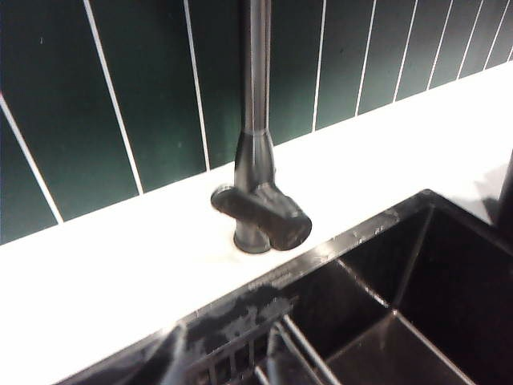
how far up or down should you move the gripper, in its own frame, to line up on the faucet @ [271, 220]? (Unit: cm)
down 7.9
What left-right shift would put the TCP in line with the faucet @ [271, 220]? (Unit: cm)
right 1.4
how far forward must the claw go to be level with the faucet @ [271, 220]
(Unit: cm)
17.6
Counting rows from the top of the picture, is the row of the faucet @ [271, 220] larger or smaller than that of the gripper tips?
smaller
